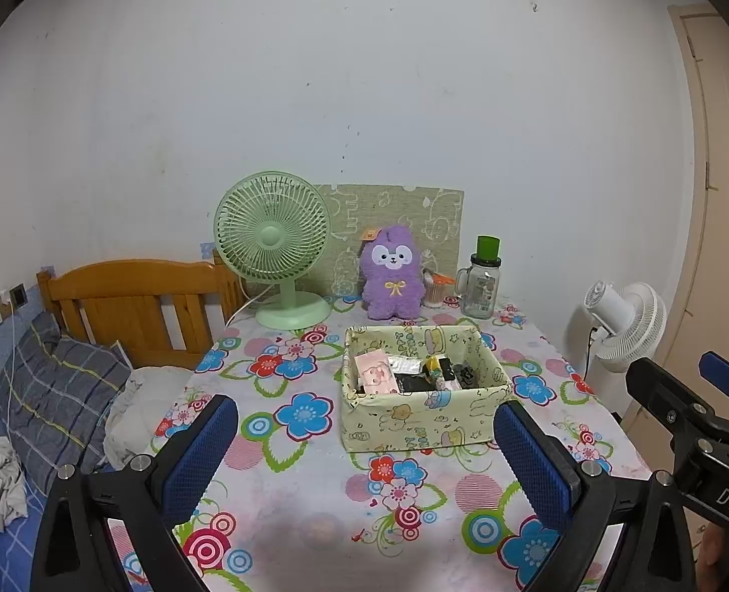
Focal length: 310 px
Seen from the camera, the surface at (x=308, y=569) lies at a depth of 0.200 m.
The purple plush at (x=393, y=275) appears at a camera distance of 0.668 m.
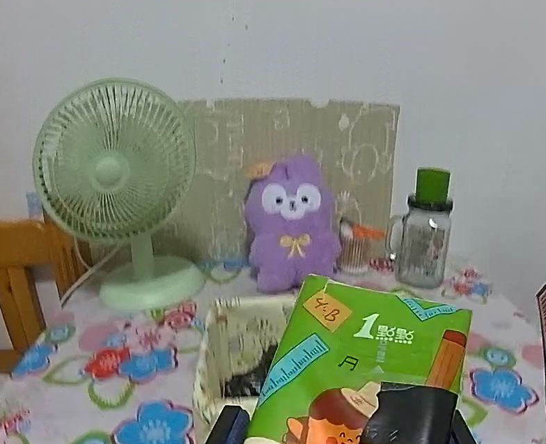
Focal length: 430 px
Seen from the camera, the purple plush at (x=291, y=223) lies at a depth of 0.642 m.
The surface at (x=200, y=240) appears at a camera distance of 0.769 m.
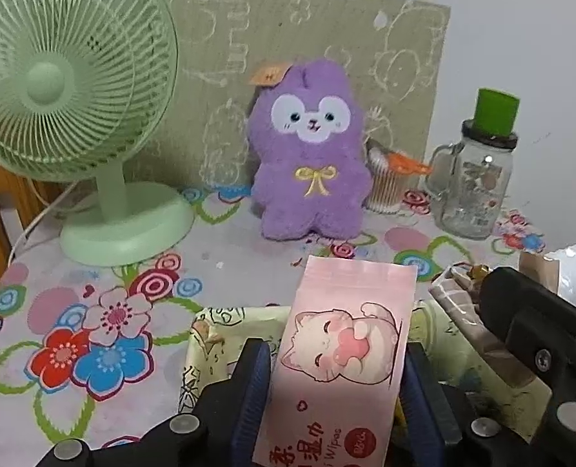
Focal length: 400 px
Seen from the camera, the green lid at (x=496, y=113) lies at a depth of 0.393 m.
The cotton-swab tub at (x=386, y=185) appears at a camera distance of 0.493 m.
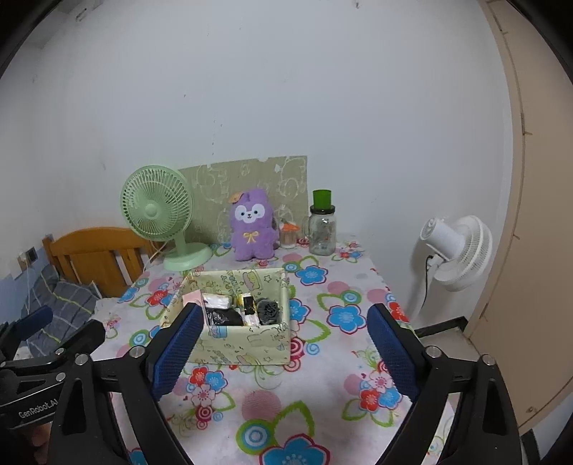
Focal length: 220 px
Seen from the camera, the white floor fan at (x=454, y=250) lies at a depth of 0.587 m.
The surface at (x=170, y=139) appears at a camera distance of 0.613 m.
